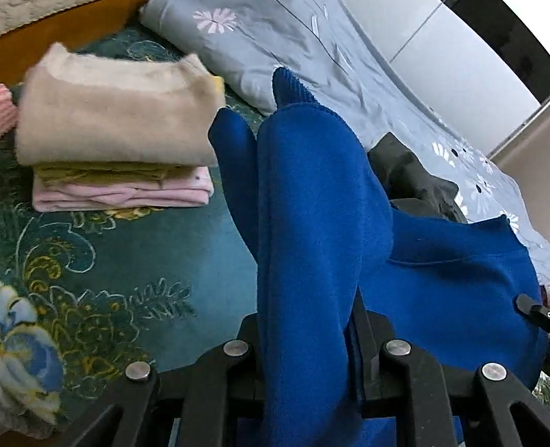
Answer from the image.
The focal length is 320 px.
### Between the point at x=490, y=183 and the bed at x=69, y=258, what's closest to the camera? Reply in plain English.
Of the point at x=490, y=183 and the bed at x=69, y=258, nearest the camera position is the bed at x=69, y=258.

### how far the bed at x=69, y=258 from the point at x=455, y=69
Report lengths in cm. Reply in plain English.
Straight-line distance, the bed at x=69, y=258 to the point at x=455, y=69: 199.2 centimeters.

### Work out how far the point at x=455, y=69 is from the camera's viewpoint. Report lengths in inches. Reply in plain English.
The distance from the camera to the point at x=455, y=69 is 59.4 inches.

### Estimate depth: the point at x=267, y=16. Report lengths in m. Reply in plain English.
The range from the camera to the point at x=267, y=16 is 0.797 meters.

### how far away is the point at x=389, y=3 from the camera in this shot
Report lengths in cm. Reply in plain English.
The camera is separated from the point at x=389, y=3 by 136.3 centimeters.

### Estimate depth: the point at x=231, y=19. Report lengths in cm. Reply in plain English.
Seen from the camera, the point at x=231, y=19 lies at a depth of 78.2 centimeters.

